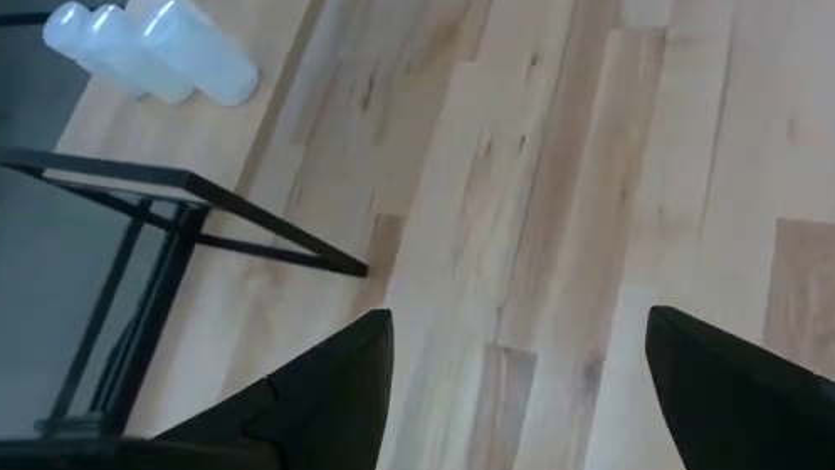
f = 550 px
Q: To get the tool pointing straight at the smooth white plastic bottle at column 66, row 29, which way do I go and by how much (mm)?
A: Left: 258 mm; up: 64 mm
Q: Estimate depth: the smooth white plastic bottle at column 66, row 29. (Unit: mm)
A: 331 mm
